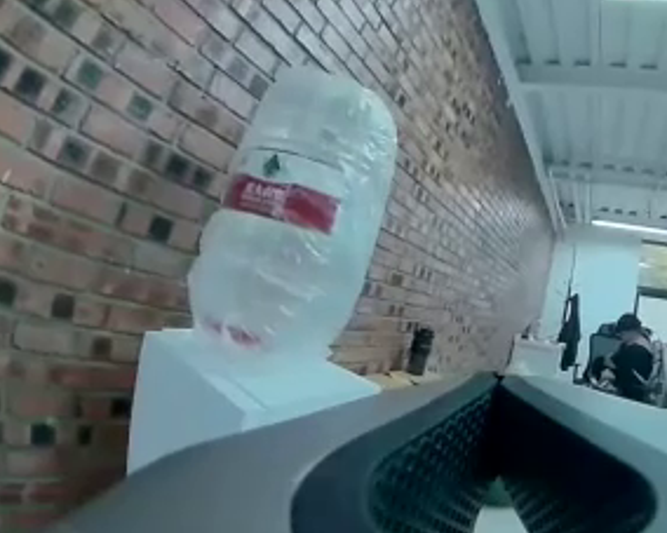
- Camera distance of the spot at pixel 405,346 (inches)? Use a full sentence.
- From the viewpoint of this photo, the spot at pixel 405,346 is 60.8 in away.
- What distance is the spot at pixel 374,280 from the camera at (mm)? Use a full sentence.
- The spot at pixel 374,280 appears at a camera distance of 1282 mm.
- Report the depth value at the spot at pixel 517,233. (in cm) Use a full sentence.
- The spot at pixel 517,233 is at a depth of 271.6 cm.
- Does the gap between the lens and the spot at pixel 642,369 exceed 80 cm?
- Yes.
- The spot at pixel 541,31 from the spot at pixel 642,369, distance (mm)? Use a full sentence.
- The spot at pixel 642,369 lies at a distance from the spot at pixel 541,31 of about 2617 mm.
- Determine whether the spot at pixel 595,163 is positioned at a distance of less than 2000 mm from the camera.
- No.
